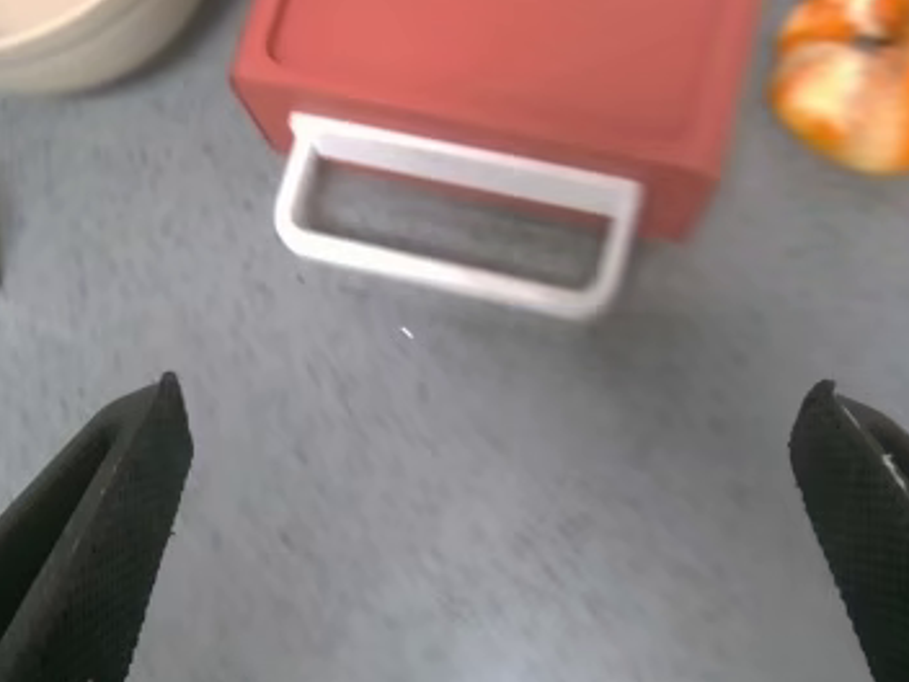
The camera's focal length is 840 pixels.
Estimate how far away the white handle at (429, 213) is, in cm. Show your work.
True span ≈ 15.1 cm
Endpoints: (282, 183), (628, 255)
Span in pixels = sqrt((628 - 282)^2 + (255 - 183)^2) = 353 px
Distance from the camera = focal length * true span / span in pixels = 840 * 15.1 / 353 = 35.9 cm
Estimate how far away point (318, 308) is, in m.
0.40
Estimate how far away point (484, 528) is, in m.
0.38
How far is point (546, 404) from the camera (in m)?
0.38
